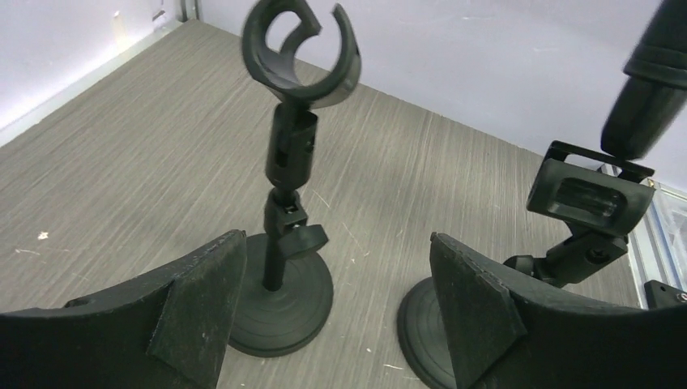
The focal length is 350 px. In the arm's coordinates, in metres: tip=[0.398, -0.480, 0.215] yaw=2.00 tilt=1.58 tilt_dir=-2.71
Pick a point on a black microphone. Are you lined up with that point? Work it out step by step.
Black microphone: pixel (652, 97)
Where the gripper would land if it went straight down: (299, 362)
Offset right in the picture: about 0.123 m
Offset up in the picture: about 0.043 m
Picture right, in the arm's axes = (cos(yaw), sin(yaw)) = (cos(2.00), sin(2.00)) = (-0.416, 0.909)
Picture up, in the arm's axes = (-sin(yaw), cos(yaw)) = (-0.909, -0.416)
Move = offset right * picture right + offset up * picture up = 0.123 * (-0.416, 0.909) + 0.043 * (-0.909, -0.416) = (-0.090, 0.094) m
Goal = tip + move = (0.398, -0.480) + (-0.090, 0.094) = (0.308, -0.386) m
Distance to move = sqrt((-0.090)^2 + 0.094^2) = 0.130 m
Lined up (within 0.02 m)? 0.130 >= 0.02, so no
